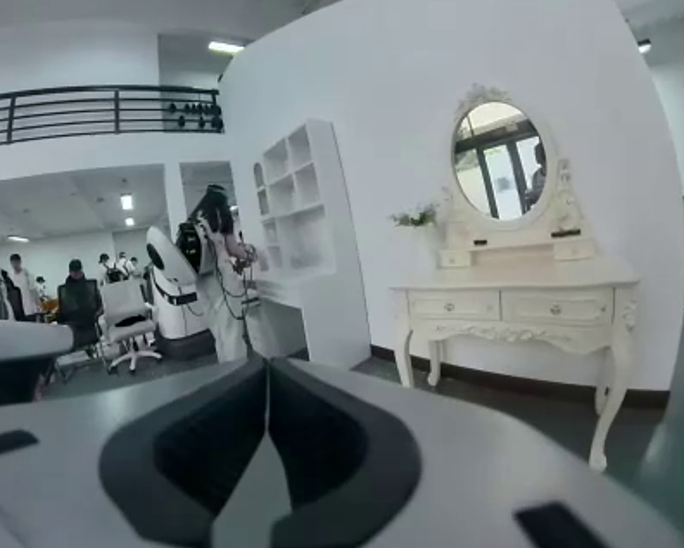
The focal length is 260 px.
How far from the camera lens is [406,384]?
139.8cm

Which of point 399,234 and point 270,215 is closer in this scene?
point 399,234

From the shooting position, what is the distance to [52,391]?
1.45m

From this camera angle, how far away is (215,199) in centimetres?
157.4

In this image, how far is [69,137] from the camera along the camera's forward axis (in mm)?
1847

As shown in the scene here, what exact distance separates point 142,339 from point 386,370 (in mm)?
2721

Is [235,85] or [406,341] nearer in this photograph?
[406,341]

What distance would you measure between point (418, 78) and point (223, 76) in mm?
3289

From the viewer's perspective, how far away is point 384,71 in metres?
1.43

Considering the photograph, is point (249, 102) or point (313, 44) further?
point (249, 102)

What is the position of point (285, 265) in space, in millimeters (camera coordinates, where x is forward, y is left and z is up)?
(2438, 524, 74)

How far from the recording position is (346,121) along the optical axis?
69.97 inches

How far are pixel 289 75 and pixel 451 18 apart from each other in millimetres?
1610

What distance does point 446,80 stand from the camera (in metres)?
1.22

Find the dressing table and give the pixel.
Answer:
(520, 298)

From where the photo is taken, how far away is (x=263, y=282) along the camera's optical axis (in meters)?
2.00

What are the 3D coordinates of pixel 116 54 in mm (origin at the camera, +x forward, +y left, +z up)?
(2136, 3357, 3418)

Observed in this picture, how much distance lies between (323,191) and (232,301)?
102.6cm
